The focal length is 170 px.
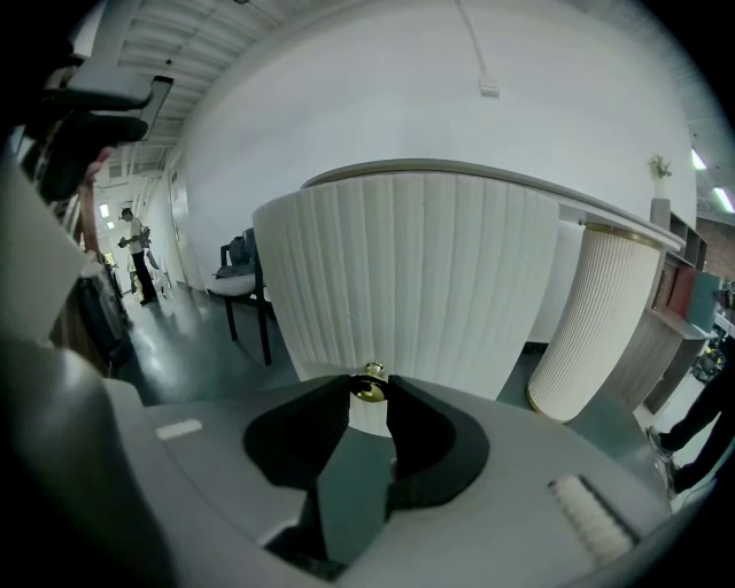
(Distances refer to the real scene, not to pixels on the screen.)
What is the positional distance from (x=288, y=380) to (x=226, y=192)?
1535mm

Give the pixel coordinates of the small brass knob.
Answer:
(369, 386)

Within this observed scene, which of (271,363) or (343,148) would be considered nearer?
(343,148)

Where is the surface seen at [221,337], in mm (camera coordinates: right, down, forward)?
(-1058, 324, 983)

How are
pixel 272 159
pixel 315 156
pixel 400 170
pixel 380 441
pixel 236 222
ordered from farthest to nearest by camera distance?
pixel 236 222 > pixel 272 159 > pixel 315 156 > pixel 380 441 > pixel 400 170

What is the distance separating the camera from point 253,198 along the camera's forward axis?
3.317ft

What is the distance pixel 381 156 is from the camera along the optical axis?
2.240 feet

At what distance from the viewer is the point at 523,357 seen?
790 mm

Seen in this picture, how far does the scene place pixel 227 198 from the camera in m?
1.097

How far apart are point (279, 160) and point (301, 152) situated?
17.9 centimetres

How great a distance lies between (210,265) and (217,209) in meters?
0.744

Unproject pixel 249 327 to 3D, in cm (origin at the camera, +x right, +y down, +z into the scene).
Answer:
(-88.5, 26.8, 110.8)

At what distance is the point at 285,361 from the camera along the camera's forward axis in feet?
2.831

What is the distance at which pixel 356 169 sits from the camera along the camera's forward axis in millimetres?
205

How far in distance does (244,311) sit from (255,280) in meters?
0.855

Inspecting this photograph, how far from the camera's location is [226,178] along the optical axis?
1.030 metres

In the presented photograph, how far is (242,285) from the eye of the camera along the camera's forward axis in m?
0.703

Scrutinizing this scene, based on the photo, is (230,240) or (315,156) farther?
(230,240)
